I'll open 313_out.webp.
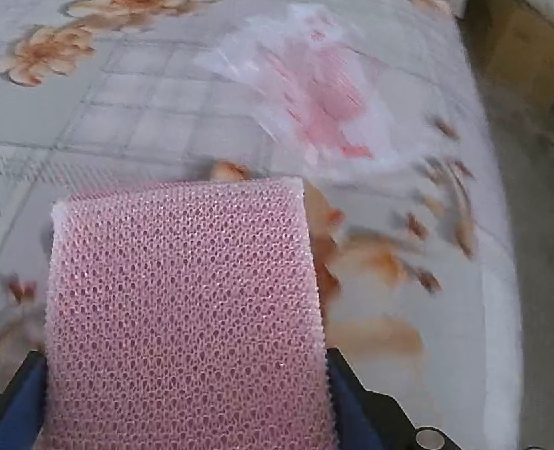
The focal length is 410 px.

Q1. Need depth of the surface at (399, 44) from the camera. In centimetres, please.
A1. About 24.3 cm

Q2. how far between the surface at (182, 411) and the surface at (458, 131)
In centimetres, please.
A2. About 19.2 cm

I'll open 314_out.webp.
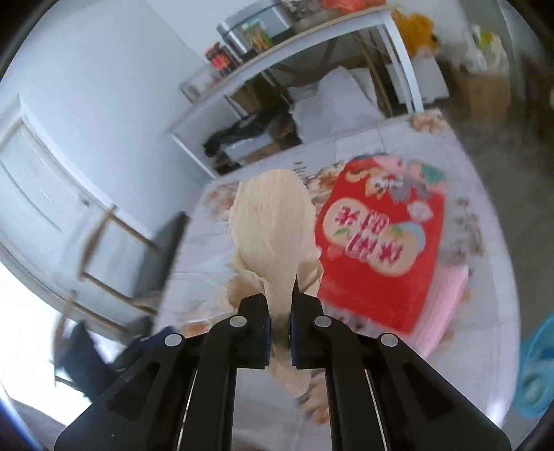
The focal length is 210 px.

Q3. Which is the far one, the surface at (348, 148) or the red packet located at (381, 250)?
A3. The surface at (348, 148)

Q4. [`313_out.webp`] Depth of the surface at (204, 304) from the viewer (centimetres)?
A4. About 10.6 cm

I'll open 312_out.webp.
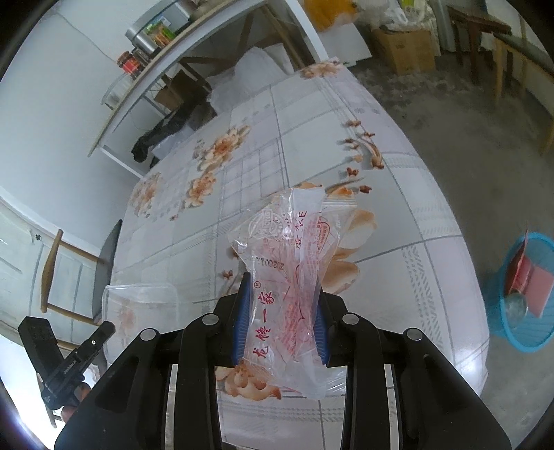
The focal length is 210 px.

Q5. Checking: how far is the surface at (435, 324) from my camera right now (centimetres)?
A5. About 9.9 cm

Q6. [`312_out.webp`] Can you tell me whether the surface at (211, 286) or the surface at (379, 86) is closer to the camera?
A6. The surface at (211, 286)

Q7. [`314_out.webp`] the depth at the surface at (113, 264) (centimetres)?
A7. About 105.5 cm

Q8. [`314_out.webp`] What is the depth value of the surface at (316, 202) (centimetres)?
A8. About 32.6 cm

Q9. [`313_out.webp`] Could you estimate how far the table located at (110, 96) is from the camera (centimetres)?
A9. About 18.8 cm

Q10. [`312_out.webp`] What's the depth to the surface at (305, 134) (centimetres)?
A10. About 23.7 cm

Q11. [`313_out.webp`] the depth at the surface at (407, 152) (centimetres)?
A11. About 18.3 cm

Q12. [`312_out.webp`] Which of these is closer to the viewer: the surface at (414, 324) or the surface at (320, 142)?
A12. The surface at (414, 324)

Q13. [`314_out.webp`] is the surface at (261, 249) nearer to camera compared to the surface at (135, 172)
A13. Yes

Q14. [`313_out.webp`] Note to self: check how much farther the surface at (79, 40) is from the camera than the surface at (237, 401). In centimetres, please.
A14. About 12.4 cm

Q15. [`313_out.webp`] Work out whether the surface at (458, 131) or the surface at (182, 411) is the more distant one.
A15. The surface at (458, 131)

